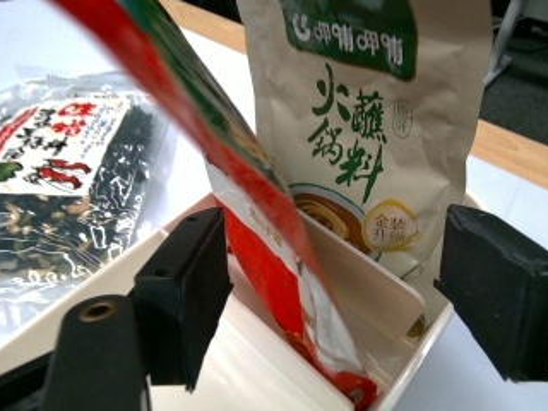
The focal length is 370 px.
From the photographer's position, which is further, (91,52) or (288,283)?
(91,52)

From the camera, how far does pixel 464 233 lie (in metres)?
0.084

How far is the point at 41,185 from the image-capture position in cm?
27.2

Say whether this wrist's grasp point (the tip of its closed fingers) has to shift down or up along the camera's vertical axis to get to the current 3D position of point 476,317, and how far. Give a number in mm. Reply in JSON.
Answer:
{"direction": "down", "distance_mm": 19}

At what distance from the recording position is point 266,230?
0.527ft

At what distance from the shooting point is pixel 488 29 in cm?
9.9

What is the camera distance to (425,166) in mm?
149

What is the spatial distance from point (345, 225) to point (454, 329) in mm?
96

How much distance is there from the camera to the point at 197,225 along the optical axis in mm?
92

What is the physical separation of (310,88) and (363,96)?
0.107ft

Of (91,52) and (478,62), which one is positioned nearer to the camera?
(478,62)

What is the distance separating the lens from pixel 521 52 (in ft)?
5.141

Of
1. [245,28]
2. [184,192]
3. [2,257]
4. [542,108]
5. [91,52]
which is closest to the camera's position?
[245,28]

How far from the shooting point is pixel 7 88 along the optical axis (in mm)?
408

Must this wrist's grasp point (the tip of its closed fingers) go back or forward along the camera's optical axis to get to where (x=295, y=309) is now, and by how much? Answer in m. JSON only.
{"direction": "forward", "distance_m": 0.045}

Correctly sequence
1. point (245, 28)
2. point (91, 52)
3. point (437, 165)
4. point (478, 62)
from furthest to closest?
1. point (91, 52)
2. point (245, 28)
3. point (437, 165)
4. point (478, 62)

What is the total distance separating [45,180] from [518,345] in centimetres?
29.7

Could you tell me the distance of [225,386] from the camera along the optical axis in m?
0.199

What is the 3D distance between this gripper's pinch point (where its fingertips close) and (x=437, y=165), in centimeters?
6.3

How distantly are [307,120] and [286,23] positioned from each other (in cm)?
4.7

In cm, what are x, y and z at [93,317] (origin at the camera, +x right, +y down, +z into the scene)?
(-3.0, 1.9, 6.5)

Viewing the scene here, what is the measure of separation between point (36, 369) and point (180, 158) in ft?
0.880

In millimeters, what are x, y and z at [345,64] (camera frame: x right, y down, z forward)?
(31, -60, 157)

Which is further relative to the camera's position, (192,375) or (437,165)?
(437,165)

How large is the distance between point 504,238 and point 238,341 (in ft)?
0.552

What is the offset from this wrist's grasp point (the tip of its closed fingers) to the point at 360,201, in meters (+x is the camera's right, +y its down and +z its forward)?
(0.024, -0.009, 0.067)

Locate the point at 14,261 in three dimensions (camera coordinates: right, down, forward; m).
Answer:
(-0.161, 0.035, 0.244)
